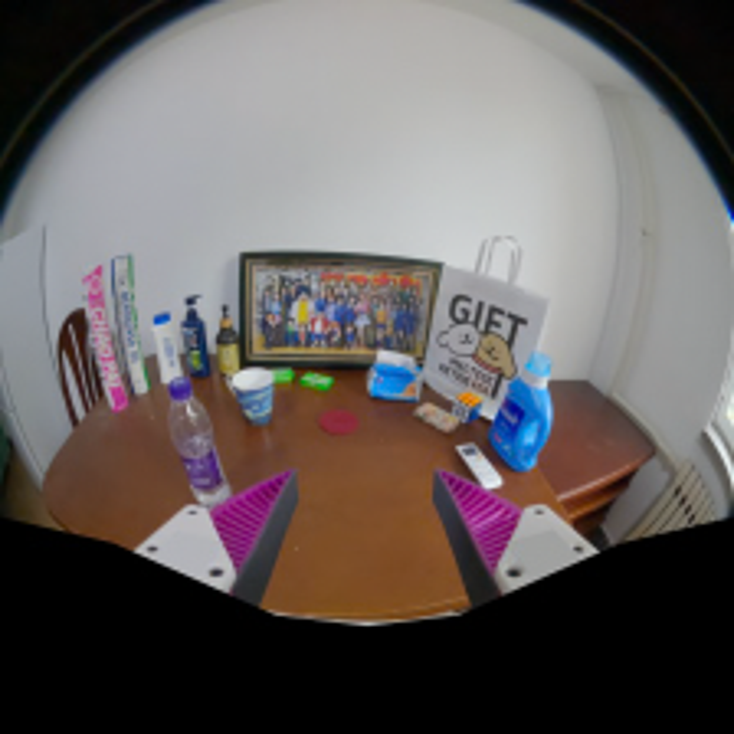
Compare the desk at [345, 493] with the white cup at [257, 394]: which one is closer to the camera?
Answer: The desk
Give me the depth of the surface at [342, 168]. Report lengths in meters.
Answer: 0.71 m
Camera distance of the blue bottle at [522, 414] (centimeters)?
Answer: 52 cm
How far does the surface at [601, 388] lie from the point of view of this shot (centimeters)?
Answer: 105 cm
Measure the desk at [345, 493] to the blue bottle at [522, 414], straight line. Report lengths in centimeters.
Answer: 38 cm
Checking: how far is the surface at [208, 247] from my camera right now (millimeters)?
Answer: 737 mm
